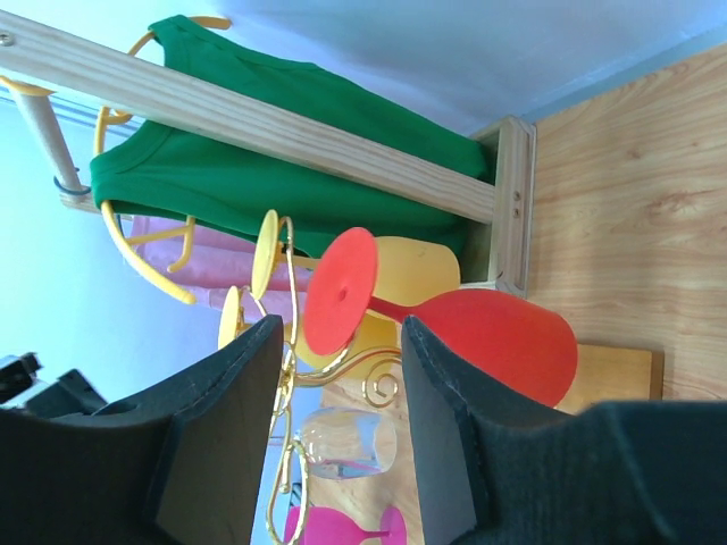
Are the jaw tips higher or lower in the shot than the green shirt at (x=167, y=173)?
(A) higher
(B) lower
(B)
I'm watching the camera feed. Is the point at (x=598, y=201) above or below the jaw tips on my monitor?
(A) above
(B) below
(A)
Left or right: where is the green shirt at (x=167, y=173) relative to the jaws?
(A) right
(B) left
(B)
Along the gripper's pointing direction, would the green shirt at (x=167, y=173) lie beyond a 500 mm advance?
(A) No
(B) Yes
(A)
